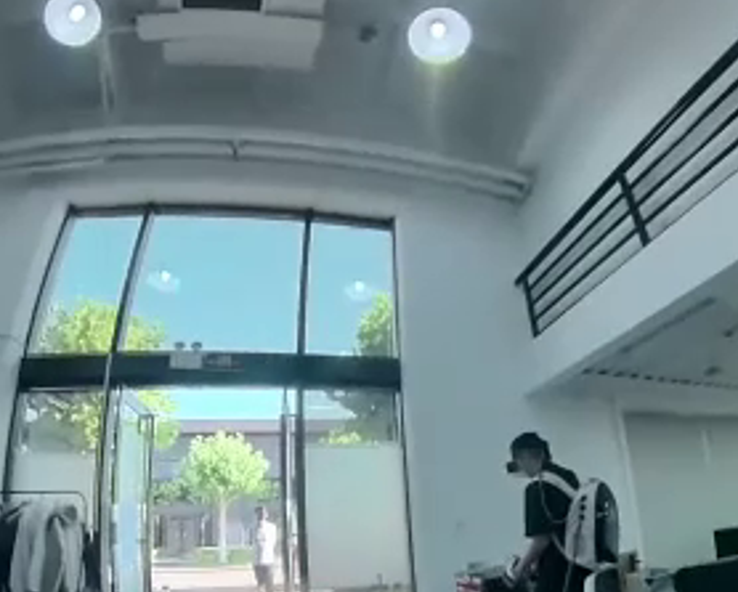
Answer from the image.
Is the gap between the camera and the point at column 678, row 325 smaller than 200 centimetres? no
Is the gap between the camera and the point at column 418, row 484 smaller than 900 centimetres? yes
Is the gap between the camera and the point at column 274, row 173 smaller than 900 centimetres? yes
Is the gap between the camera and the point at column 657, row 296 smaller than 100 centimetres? no
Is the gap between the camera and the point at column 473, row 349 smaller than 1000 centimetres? yes
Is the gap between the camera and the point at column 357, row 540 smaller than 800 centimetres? yes
